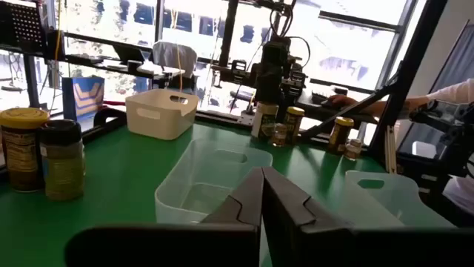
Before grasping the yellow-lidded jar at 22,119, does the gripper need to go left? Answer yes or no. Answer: Yes
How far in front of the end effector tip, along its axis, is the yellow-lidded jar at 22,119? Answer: Around 18.9 centimeters forward.
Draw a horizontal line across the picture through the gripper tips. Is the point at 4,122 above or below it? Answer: The point at 4,122 appears above the gripper tips in the picture.
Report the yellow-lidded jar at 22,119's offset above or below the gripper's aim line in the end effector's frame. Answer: You'd move 2.7 centimeters down.
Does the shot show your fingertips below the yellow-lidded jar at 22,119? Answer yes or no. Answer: Yes.
